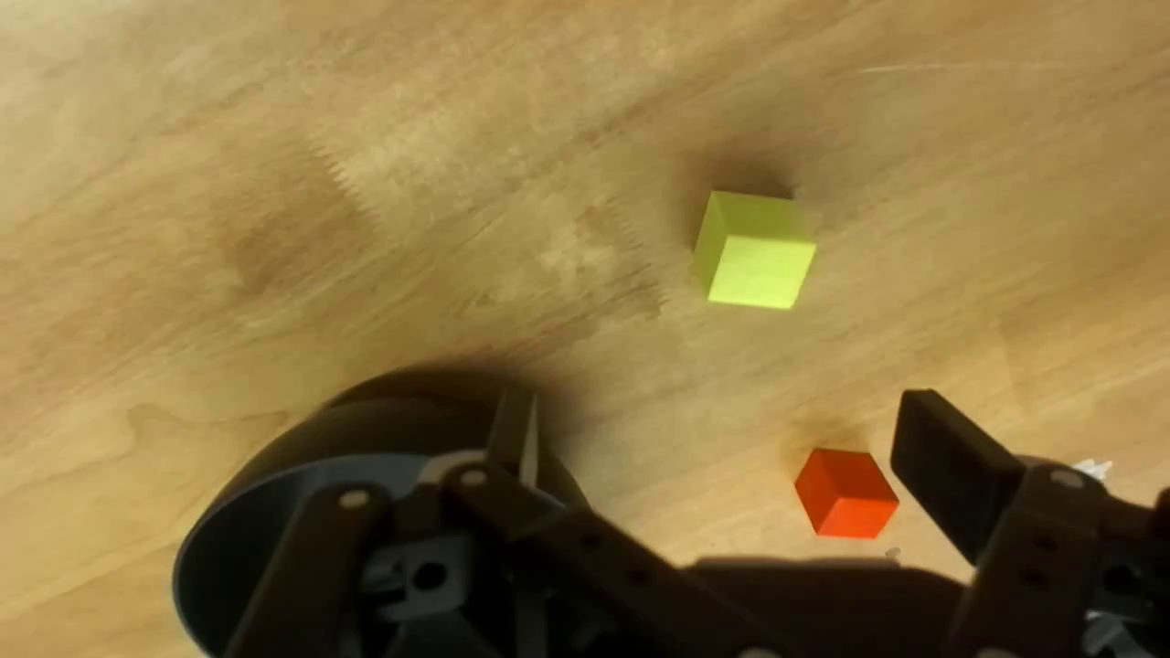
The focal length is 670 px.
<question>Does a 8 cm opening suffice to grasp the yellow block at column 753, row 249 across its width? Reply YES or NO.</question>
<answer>YES</answer>
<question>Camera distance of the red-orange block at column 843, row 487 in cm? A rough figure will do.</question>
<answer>32 cm or so.</answer>
